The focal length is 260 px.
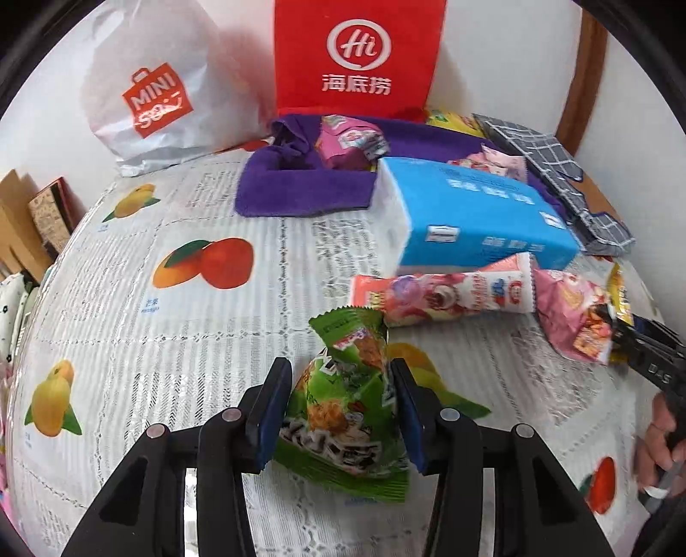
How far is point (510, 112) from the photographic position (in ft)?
1.266

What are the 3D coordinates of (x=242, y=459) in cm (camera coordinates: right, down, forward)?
(-2.8, 4.6, 6.2)

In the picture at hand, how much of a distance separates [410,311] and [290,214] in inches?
4.97

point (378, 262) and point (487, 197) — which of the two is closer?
point (487, 197)

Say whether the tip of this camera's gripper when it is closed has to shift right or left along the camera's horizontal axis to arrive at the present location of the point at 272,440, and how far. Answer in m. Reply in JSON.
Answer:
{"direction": "left", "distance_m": 0.022}

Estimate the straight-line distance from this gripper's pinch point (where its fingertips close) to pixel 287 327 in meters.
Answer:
0.038

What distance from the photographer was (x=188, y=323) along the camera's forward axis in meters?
0.145

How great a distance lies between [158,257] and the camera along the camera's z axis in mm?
177

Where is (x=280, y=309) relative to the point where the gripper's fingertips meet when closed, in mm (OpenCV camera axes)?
(-35, -28, 25)

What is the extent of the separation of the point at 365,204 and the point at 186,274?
15.3cm

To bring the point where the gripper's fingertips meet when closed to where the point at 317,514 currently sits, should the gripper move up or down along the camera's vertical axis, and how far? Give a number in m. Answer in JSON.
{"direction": "down", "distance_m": 0.061}

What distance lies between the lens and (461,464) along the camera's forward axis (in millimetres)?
54

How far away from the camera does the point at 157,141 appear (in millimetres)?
247

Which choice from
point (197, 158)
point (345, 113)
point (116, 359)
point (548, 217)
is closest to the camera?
point (116, 359)

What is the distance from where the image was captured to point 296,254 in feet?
0.603

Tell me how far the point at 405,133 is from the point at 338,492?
41.6 centimetres

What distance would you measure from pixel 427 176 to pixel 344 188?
0.232ft

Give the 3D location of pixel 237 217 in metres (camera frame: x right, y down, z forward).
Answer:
(-0.087, -0.070, 0.209)

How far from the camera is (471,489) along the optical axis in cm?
4.5

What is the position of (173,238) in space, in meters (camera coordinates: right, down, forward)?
(-0.143, -0.052, 0.192)

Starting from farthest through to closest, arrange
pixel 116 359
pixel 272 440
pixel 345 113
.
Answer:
pixel 345 113 → pixel 116 359 → pixel 272 440

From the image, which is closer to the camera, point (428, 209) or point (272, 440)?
point (272, 440)

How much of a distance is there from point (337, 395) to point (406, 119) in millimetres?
398

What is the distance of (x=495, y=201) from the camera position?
0.144 metres

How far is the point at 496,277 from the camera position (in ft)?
0.445

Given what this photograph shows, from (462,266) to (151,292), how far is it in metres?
0.211

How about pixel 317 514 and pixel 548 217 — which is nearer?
pixel 317 514
